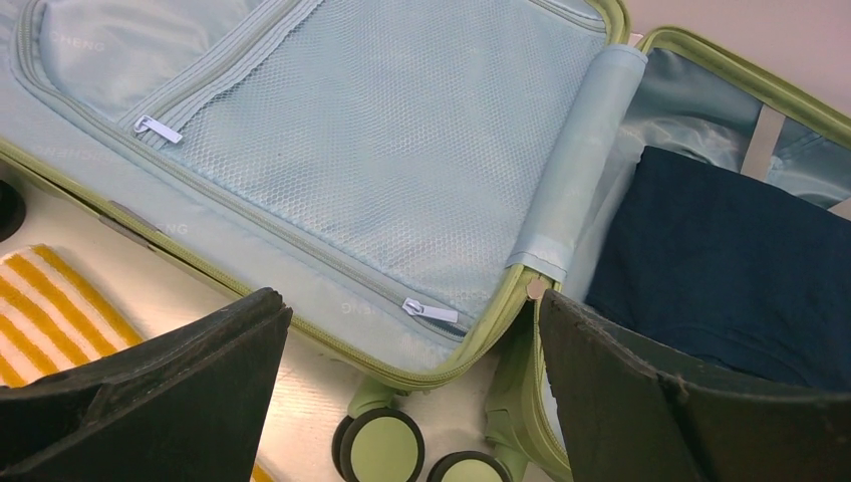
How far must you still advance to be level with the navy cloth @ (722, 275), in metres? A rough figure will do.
0.15 metres along the approach axis.
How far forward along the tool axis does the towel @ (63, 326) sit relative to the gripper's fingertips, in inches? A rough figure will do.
I'd say 2 inches.
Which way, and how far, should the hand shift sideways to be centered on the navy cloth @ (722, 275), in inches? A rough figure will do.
My estimate is 11 inches right.
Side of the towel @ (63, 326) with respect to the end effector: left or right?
My answer: left.
